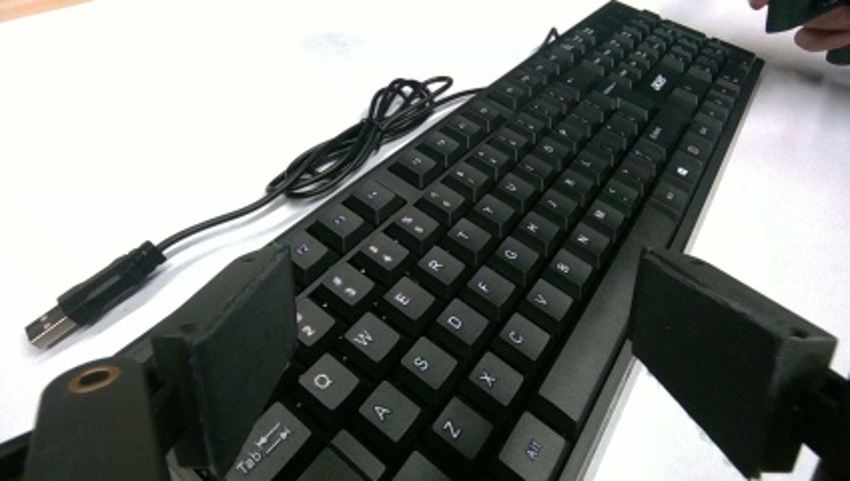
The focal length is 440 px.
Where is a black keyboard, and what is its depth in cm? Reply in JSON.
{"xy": [464, 259], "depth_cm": 16.8}
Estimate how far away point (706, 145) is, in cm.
23.8
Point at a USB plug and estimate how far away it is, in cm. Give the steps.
Pixel: (93, 295)
Endpoints: (85, 281), (105, 311)
Size in pixels = √((105 - 85)² + (311 - 281)²) = 36 px
Actual size ≈ 1.3 cm
Depth = focal length × actual size / size in pixels = 440 × 1.3 / 36 = 15.9 cm
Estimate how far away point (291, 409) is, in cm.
12.5
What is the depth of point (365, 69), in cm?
28.5
